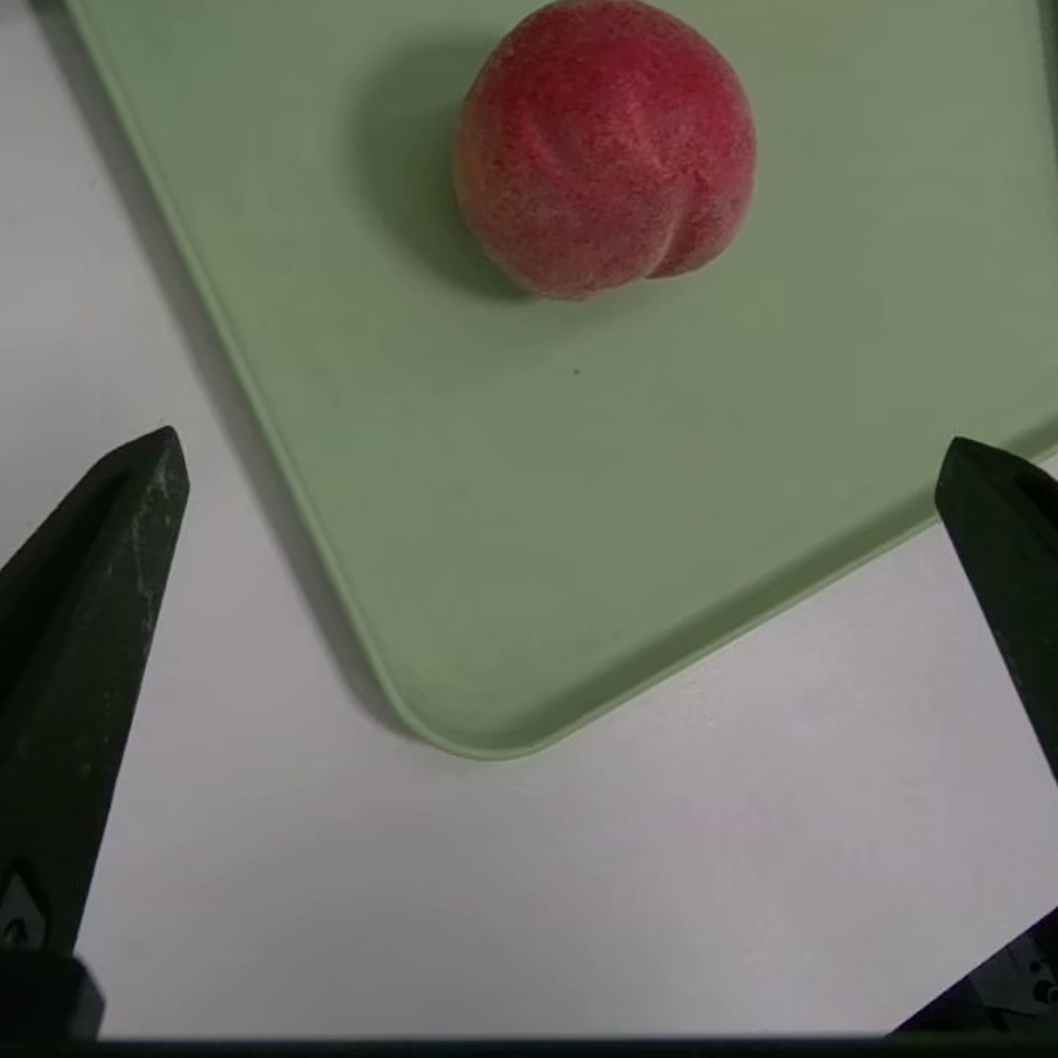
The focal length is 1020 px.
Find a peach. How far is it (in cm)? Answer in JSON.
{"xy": [603, 153], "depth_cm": 22.0}
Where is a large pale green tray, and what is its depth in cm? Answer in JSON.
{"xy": [588, 476], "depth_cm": 28.7}
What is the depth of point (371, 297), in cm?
27.1
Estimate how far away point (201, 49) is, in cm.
26.0
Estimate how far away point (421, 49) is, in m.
0.277
